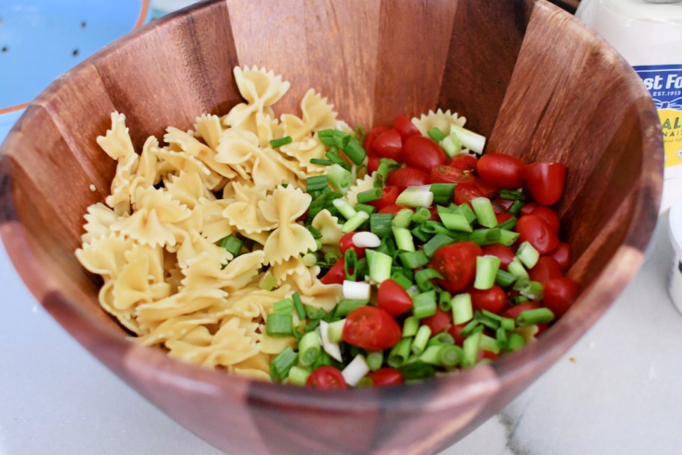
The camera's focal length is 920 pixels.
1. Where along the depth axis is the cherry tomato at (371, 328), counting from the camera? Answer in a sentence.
In this image, the depth of the cherry tomato at (371, 328) is roughly 37.2 cm.
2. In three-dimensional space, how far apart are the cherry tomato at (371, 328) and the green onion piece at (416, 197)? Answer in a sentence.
The direct distance between the cherry tomato at (371, 328) and the green onion piece at (416, 197) works out to 9.0 cm.
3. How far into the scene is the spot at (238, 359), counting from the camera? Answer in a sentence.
The picture puts the spot at (238, 359) at a depth of 37.8 cm.
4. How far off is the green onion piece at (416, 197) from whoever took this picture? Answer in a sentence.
Judging by eye, the green onion piece at (416, 197) is 43.8 cm from the camera.
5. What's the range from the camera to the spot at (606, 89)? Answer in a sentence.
From the lens, the spot at (606, 89) is about 39.8 cm away.
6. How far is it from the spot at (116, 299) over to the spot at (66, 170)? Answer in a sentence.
The estimated distance from the spot at (66, 170) to the spot at (116, 299) is 6.2 cm.
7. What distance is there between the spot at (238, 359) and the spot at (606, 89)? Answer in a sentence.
The spot at (238, 359) and the spot at (606, 89) are 19.5 cm apart.
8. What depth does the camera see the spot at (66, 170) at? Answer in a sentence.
In camera coordinates, the spot at (66, 170) has a depth of 39.3 cm.
